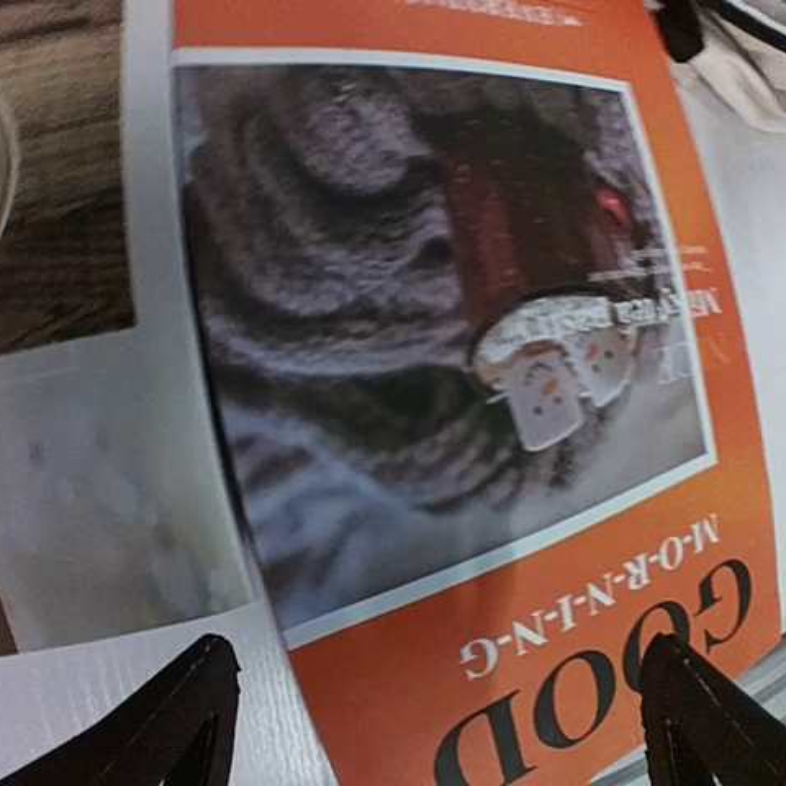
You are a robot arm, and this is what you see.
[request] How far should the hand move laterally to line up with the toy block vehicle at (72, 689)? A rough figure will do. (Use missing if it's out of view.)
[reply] missing
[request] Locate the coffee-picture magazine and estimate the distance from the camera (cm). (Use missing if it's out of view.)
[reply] (18, 246), 9cm
